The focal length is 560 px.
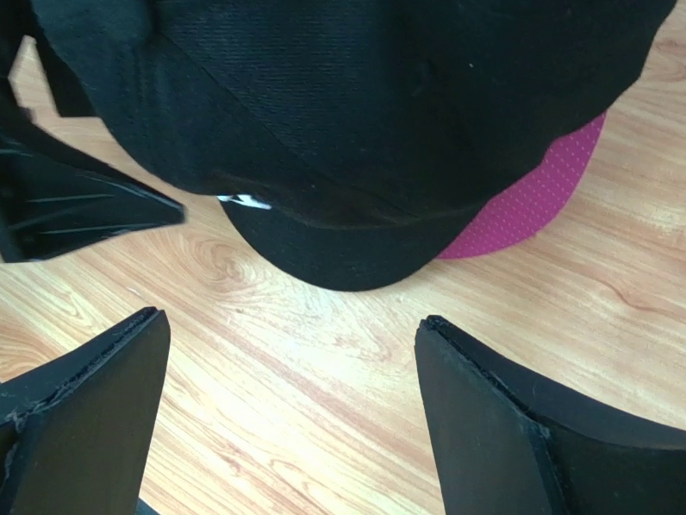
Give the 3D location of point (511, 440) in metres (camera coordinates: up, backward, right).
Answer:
(-0.027, -0.085, 0.025)

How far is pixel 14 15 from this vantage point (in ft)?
0.852

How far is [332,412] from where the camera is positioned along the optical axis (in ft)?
1.070

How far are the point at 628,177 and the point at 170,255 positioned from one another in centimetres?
27.5

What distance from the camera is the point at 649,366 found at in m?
0.283

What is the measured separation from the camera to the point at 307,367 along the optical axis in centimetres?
33.3

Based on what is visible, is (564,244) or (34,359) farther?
(34,359)

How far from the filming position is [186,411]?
1.162 ft

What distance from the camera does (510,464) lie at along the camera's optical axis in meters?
0.085

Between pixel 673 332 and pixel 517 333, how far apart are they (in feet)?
0.230

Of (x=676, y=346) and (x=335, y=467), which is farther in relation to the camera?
(x=335, y=467)

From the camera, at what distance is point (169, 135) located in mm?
157

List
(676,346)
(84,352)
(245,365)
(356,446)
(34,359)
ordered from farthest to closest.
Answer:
(34,359) > (245,365) > (356,446) > (676,346) > (84,352)

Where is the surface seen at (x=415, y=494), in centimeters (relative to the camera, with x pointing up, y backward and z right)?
(-13.0, -30.8, 3.9)

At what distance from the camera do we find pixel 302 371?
334mm

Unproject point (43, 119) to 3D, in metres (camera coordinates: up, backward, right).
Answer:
(0.110, -0.420, -0.238)

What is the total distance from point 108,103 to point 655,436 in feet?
0.501

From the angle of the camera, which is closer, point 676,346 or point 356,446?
point 676,346

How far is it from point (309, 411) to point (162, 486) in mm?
117

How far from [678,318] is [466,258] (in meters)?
0.103

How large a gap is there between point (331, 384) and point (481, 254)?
113 mm

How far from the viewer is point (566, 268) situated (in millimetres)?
298

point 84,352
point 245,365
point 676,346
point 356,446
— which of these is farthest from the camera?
point 245,365
